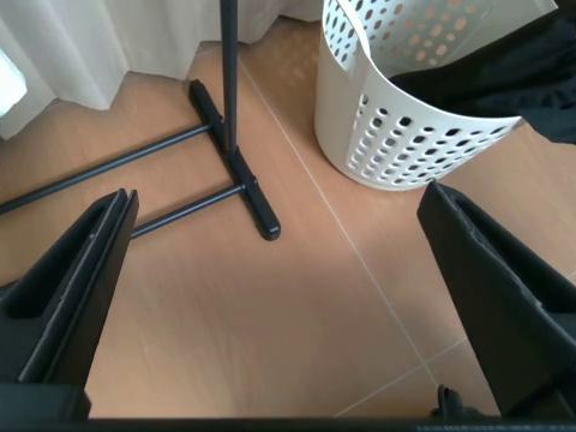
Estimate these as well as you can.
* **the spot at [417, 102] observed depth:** 53.3 cm
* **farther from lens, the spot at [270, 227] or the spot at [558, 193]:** the spot at [558, 193]
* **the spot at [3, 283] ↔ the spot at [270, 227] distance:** 52.8 cm
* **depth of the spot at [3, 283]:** 69.9 cm
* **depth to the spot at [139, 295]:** 72.3 cm
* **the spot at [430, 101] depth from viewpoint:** 70.4 cm
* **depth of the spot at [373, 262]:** 80.0 cm
